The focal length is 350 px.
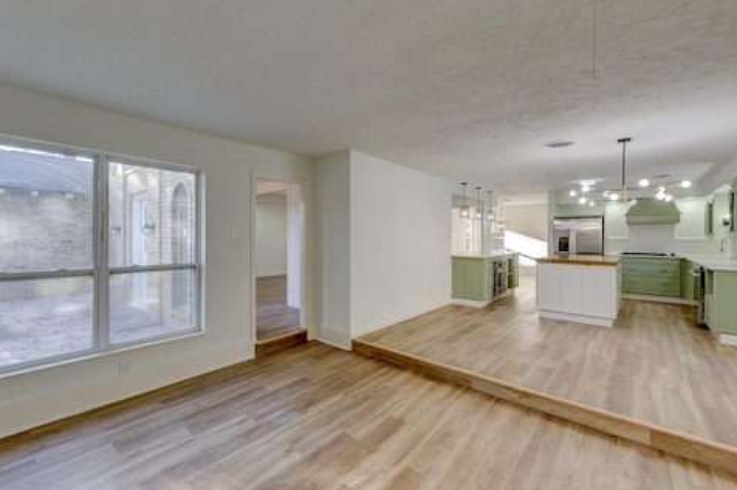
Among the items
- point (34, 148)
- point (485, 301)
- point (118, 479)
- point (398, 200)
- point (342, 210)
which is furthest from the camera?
point (485, 301)

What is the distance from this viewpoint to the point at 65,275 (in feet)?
8.94

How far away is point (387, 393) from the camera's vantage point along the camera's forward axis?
3.40m

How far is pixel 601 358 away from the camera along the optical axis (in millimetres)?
4166

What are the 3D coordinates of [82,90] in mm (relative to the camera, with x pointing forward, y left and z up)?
(2481, 2256, 1209)

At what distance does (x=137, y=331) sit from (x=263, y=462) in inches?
79.3

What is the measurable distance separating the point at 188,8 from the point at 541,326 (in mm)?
5819

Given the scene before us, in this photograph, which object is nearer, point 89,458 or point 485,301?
point 89,458

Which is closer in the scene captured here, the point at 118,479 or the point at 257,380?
the point at 118,479

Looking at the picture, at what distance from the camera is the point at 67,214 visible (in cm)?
276

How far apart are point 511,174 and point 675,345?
3.38 m

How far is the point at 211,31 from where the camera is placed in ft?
6.09

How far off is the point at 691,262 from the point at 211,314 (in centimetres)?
824

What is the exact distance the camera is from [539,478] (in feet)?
7.47

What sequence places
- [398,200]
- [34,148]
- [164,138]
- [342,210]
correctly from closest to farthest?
[34,148] < [164,138] < [342,210] < [398,200]

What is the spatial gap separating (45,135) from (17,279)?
46.7 inches

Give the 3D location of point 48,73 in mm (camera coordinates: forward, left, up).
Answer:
(2206, 2269, 1208)

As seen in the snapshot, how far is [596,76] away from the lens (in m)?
2.68

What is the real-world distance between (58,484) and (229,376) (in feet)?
5.67

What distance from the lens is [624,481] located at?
2.31m

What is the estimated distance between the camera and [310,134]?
3809 millimetres

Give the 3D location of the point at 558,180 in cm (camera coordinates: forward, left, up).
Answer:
(736, -370, 128)

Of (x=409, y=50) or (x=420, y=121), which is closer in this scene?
(x=409, y=50)
